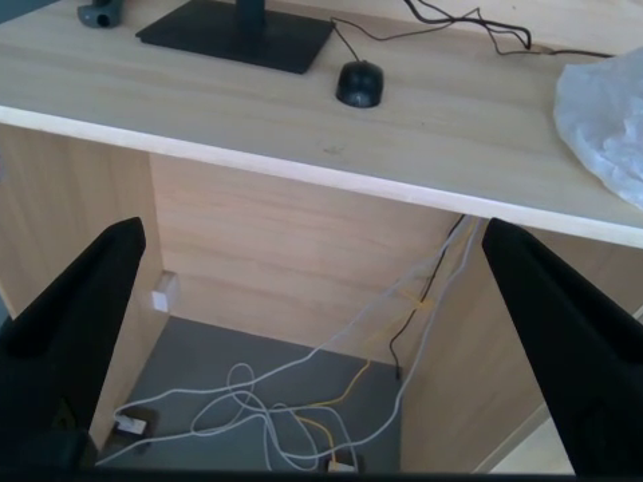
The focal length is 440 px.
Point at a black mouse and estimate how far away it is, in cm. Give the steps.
Pixel: (361, 78)
Edge pixels: (339, 79), (382, 88)
Size in the image = √((382 − 339)² + (88 − 79)²) = 44 px
Actual size ≈ 4.7 cm
Distance from the camera = focal length × actual size / size in the image = 440 × 4.7 / 44 = 47.0 cm
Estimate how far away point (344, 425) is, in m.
1.13
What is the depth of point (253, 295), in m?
1.17
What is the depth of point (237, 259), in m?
1.08
